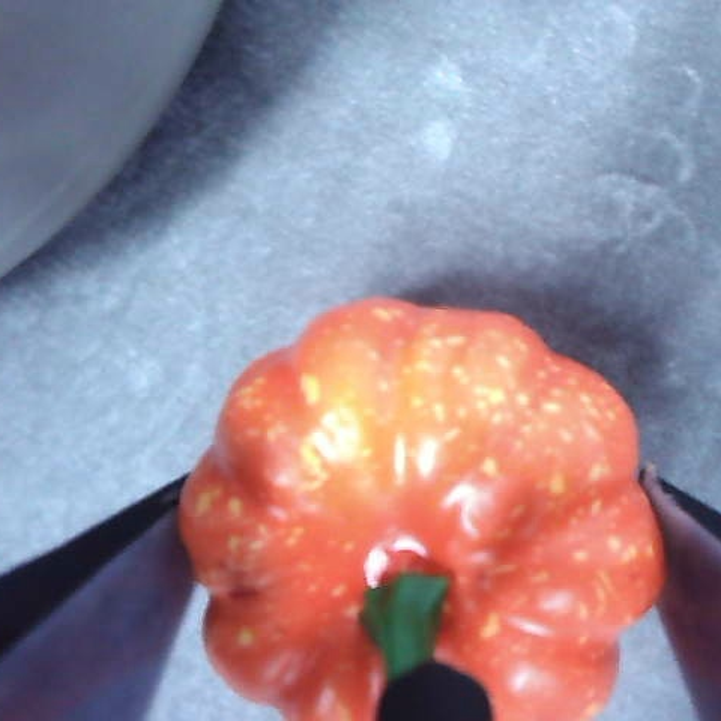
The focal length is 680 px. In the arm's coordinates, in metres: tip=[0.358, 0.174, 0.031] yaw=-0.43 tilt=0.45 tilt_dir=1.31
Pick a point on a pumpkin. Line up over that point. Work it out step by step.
Pumpkin: at (419, 502)
Where the gripper would land: (422, 489)
Error right in the image ≈ 0.002 m
Error up in the image ≈ 0.002 m
Image right, in the arm's axes = (cos(yaw), sin(yaw)) = (cos(-0.43), sin(-0.43)) = (0.909, -0.417)
Image up, in the arm's axes = (-sin(yaw), cos(yaw)) = (0.417, 0.909)
Move = error right * image right + error up * image up = 0.002 * (0.909, -0.417) + 0.002 * (0.417, 0.909) = (0.003, 0.001) m
Goal = tip + move = (0.358, 0.174) + (0.003, 0.001) = (0.361, 0.175) m
Length of the move = sqrt(0.003^2 + 0.001^2) = 0.003 m
Already lined up (within 0.02 m)? 0.003 < 0.02, so yes
